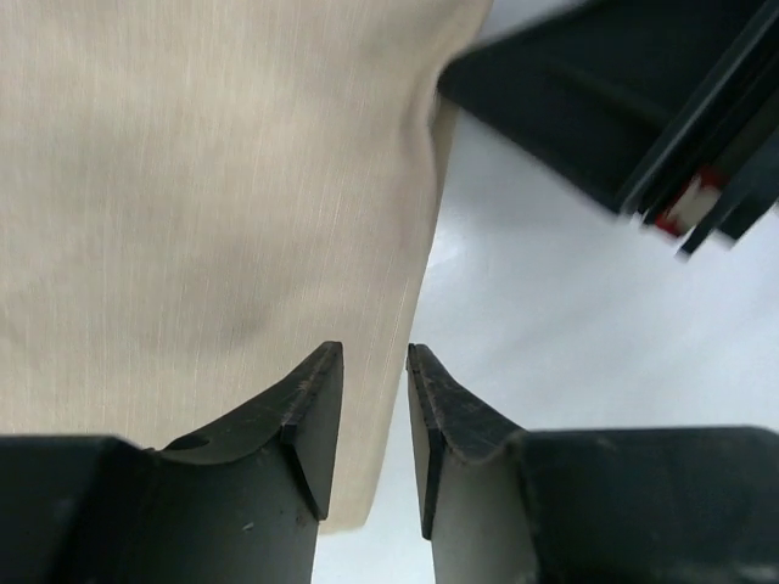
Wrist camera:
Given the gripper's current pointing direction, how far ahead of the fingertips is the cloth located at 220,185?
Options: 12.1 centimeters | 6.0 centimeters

6.0 centimeters

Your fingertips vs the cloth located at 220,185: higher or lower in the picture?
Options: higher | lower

lower

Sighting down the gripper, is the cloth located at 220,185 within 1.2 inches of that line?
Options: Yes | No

No

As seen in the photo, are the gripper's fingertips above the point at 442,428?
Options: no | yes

yes

